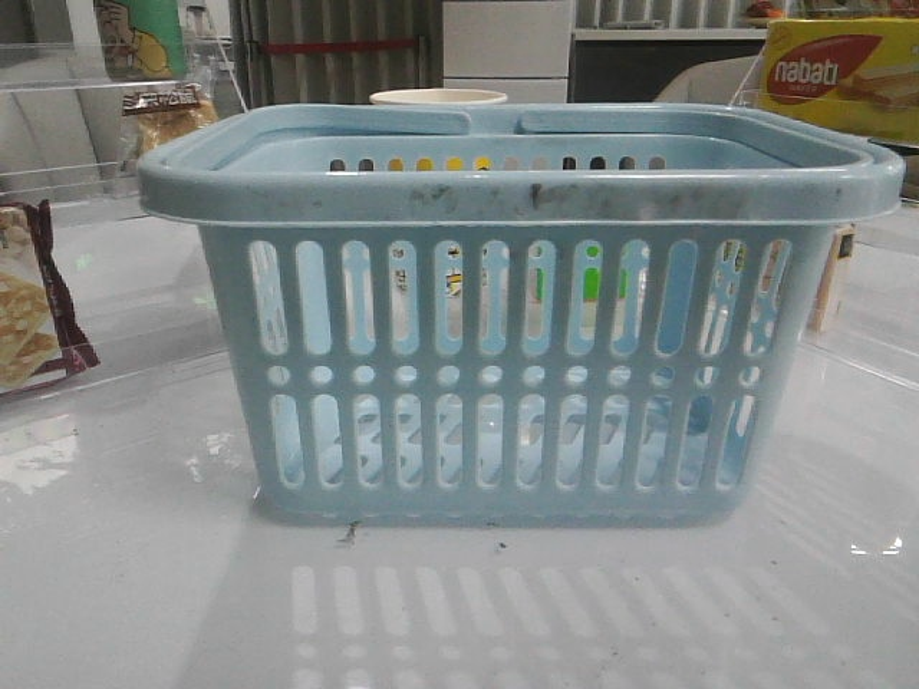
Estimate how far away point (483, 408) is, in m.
0.323
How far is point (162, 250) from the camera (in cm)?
78.9
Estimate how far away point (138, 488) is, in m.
0.388
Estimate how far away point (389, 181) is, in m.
0.257
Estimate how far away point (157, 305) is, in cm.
63.8
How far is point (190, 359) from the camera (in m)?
0.533
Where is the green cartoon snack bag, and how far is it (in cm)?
(140, 39), 58.7 cm
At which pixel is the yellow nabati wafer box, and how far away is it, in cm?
(859, 75), 58.6 cm
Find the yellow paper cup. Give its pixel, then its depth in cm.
(405, 96), 66.9 cm
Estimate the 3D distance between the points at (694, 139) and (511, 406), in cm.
24.3
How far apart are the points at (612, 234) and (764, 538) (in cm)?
17.9
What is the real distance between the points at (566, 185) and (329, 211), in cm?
8.7
